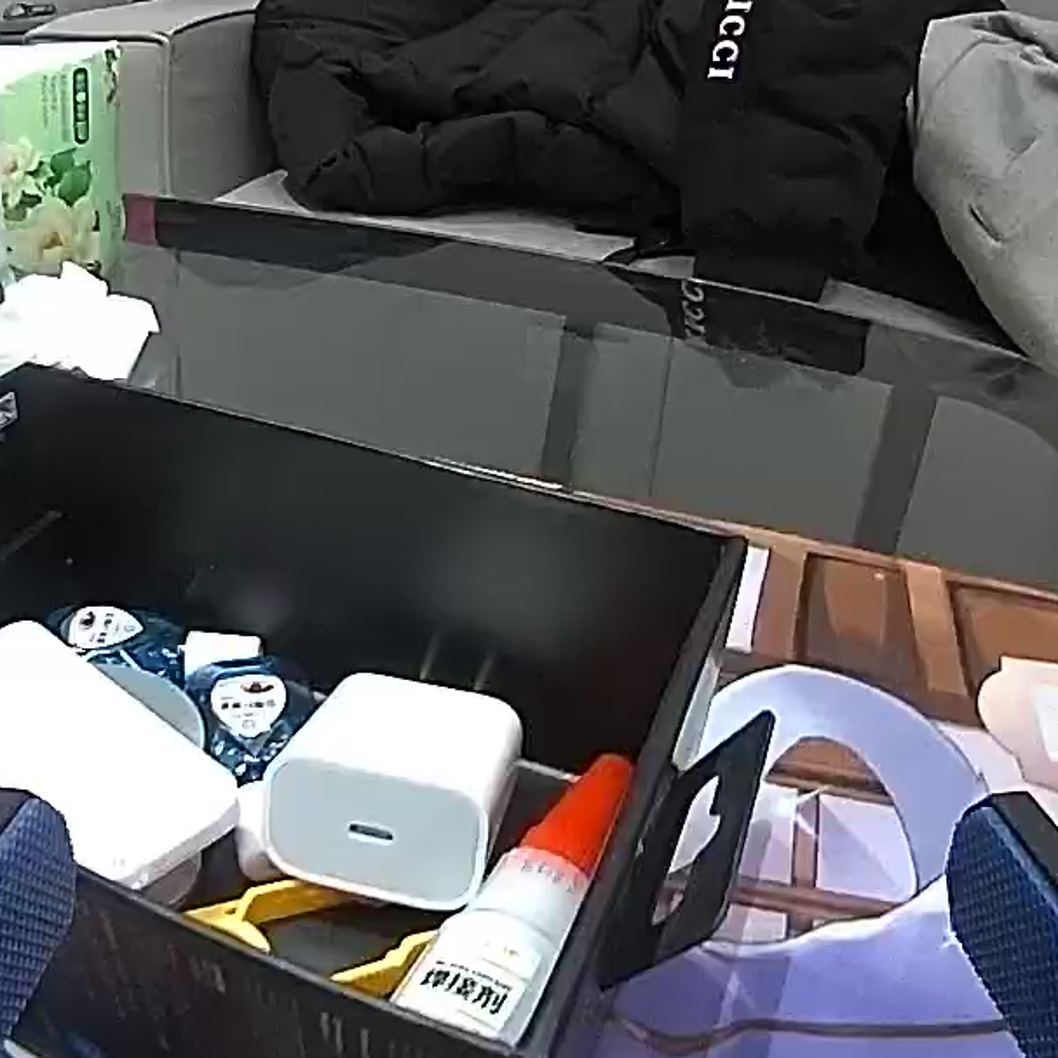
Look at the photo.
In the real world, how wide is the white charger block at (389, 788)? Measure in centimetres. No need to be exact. My estimate is 4cm.
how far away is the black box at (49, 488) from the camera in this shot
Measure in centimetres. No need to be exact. It's 25cm away.
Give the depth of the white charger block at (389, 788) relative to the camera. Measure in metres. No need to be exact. Its depth is about 0.19m.
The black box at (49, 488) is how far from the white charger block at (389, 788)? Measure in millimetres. I get 125mm.
